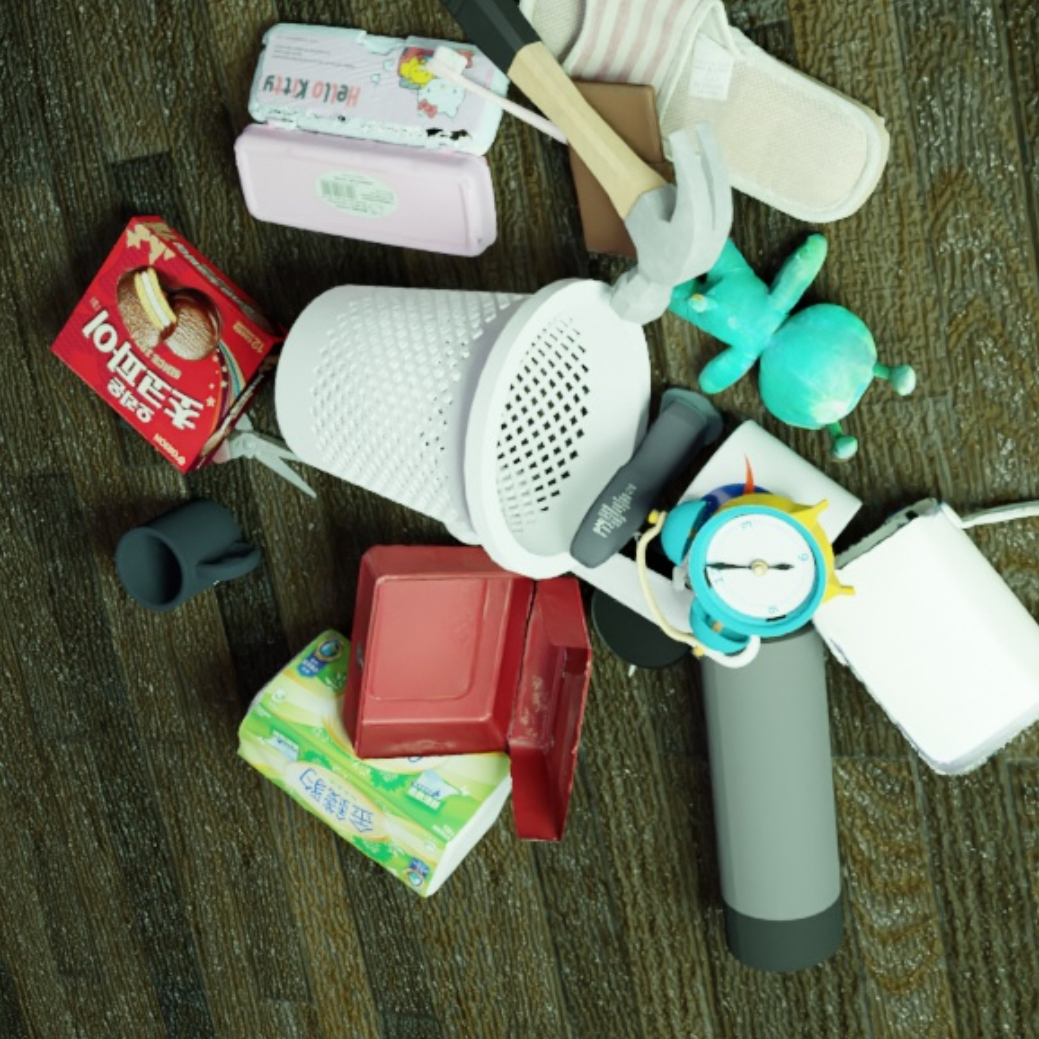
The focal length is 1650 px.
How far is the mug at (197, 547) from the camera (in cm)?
132.6
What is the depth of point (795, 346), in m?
1.019
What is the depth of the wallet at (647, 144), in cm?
106.2
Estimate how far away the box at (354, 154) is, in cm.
115.9
